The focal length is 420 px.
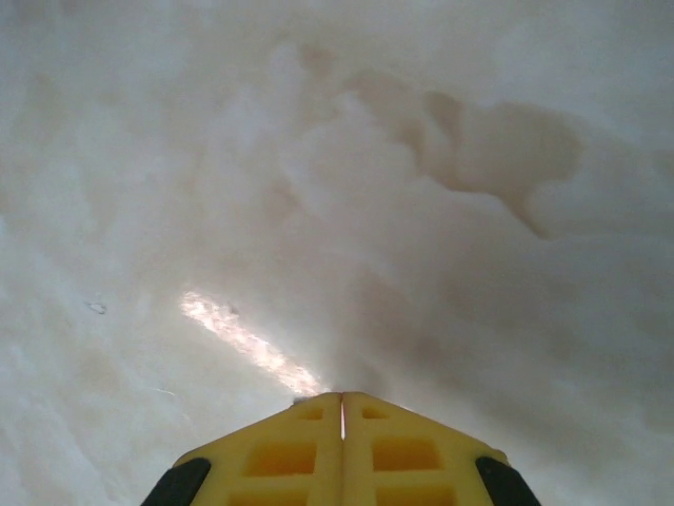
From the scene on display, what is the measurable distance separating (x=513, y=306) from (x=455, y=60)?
64mm

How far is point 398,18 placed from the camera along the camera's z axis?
104mm

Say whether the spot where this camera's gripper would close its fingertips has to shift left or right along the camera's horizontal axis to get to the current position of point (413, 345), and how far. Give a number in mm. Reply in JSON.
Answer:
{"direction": "right", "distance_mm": 20}

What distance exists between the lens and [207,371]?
128 mm

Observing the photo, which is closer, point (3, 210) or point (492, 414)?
point (492, 414)

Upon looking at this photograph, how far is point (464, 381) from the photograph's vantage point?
113 millimetres

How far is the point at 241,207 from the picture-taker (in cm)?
11.9

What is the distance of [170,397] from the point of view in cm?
13.2

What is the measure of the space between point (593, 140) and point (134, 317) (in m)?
0.139

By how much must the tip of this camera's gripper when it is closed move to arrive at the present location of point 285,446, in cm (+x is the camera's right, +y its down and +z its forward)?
(-0.9, -0.3, -2.2)

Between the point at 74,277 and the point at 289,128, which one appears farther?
the point at 74,277

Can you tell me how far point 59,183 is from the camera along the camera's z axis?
13.0 centimetres

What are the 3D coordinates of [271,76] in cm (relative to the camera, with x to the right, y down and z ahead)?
(-1.8, -4.9, 11.2)

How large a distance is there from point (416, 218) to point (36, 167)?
121mm

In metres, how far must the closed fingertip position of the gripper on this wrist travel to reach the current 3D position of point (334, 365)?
0.027

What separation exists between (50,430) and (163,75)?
0.127m

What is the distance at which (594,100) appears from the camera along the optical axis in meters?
0.097

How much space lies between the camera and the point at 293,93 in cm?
11.2

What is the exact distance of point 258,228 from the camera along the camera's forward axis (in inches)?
4.68

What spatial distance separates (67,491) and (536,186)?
0.182 metres

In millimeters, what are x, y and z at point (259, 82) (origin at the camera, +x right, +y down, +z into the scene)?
(-21, -48, 113)

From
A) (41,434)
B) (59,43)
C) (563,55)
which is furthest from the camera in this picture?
(41,434)

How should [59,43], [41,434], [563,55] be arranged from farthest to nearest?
[41,434], [59,43], [563,55]

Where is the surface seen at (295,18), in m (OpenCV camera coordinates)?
(-0.011, -0.063, 0.109)

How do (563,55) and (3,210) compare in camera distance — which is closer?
(563,55)

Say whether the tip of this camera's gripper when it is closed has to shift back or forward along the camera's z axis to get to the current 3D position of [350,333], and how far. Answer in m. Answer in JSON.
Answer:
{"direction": "forward", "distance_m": 0.024}

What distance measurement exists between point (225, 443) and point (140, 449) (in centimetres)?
9.0
